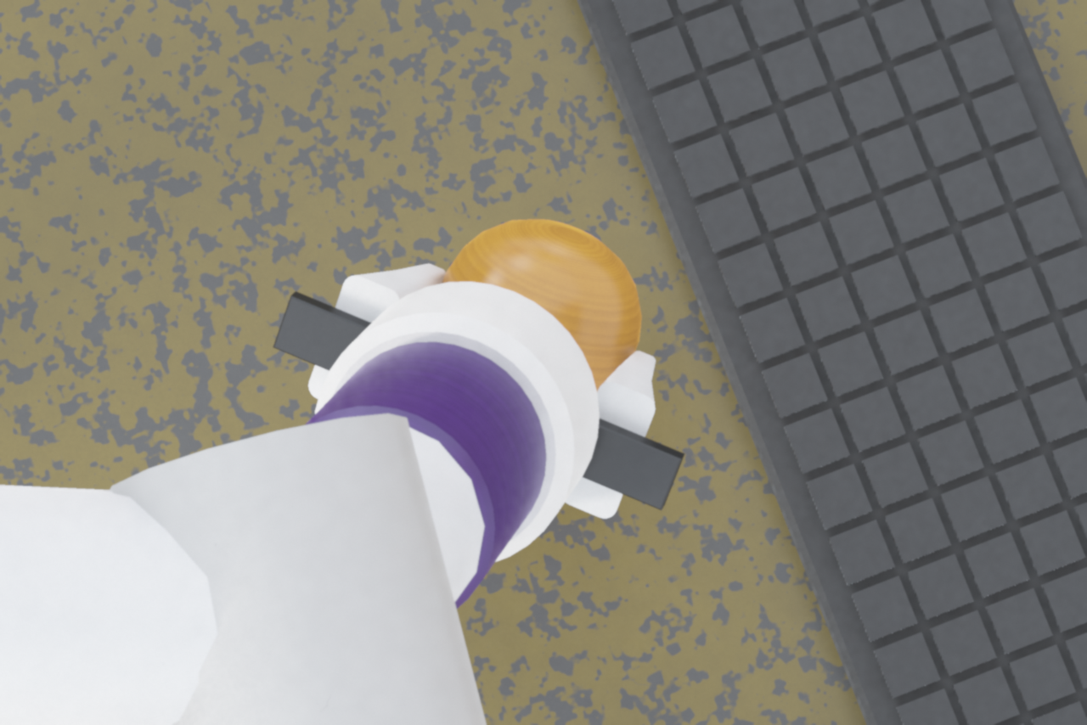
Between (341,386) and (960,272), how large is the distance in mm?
280

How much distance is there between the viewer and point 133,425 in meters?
1.19

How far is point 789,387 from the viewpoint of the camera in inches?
46.27

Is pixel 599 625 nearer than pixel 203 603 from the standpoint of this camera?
No

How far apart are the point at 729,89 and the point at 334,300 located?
14.4 cm

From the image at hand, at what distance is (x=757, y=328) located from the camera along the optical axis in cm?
117.8

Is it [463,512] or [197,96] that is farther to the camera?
[197,96]

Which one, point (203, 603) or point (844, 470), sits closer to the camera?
point (203, 603)

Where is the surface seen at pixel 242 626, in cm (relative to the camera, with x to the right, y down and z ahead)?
(-6.7, 5.9, 83.1)

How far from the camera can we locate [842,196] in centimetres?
118.3

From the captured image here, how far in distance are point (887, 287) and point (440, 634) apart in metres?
0.37

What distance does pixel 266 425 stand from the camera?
3.908 ft

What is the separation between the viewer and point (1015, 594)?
1.17 meters

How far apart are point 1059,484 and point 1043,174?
0.10 meters

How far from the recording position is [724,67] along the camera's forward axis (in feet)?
3.91

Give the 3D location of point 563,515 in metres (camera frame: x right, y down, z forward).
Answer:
(0.006, 0.049, 1.187)

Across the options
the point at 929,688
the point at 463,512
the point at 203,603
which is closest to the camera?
the point at 203,603

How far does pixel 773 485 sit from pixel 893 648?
0.211 feet

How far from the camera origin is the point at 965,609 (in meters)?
1.17

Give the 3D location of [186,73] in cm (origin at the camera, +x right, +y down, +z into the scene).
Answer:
(-11.6, -9.4, 120.7)

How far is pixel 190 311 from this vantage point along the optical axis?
1.20m

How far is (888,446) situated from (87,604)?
0.41m

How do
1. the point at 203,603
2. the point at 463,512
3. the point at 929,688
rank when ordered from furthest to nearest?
the point at 929,688 > the point at 463,512 > the point at 203,603
